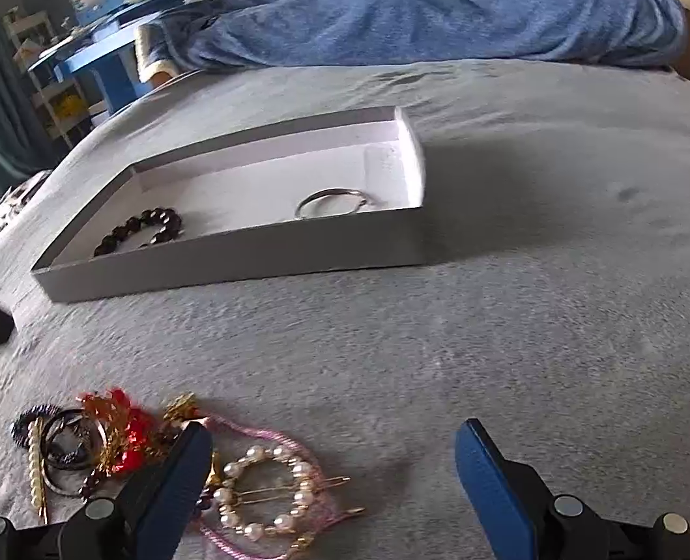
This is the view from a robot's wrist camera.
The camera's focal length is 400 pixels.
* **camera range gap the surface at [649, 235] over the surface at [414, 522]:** 94 mm
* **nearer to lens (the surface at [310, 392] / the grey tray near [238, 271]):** the surface at [310, 392]
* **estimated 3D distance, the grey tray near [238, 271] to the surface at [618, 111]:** 513 mm
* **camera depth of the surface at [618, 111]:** 409 mm
